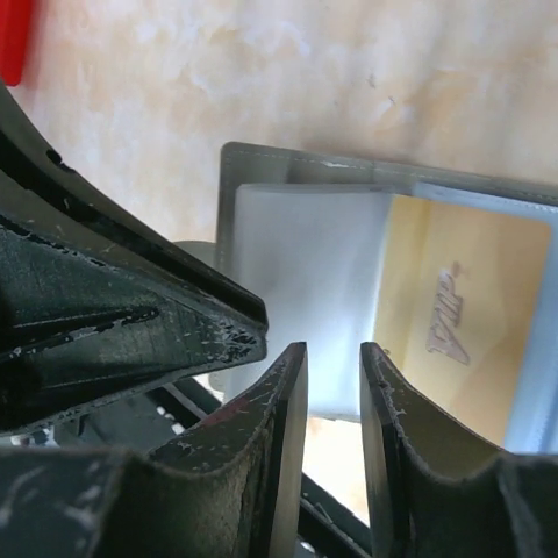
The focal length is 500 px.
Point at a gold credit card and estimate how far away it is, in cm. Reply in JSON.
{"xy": [464, 252], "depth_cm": 16.1}
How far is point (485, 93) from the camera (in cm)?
16.2
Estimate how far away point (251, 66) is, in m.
0.22
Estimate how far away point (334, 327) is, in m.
0.18
